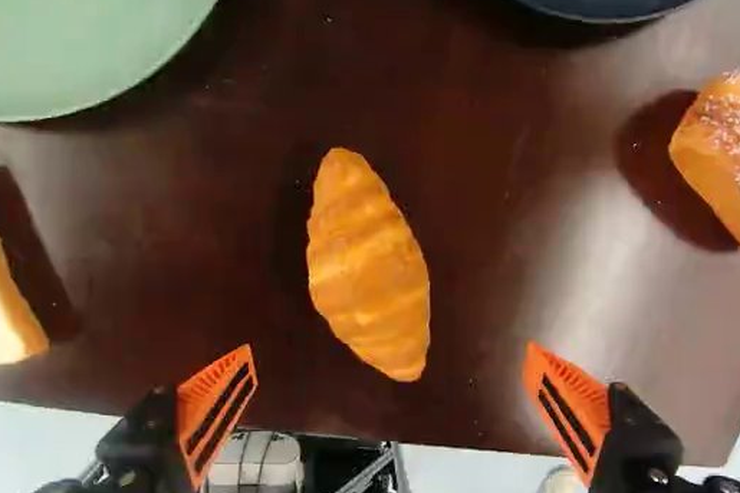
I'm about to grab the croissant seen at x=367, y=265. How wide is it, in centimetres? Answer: My estimate is 6.5 cm.
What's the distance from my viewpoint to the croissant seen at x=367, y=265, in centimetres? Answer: Roughly 17.9 cm from the viewpoint.
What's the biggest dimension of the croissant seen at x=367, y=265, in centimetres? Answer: About 11.5 cm.
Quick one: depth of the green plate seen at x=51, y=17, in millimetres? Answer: It's roughly 170 mm from the lens.
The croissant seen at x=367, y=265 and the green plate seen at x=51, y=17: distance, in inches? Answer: Roughly 8.3 in in a straight line.
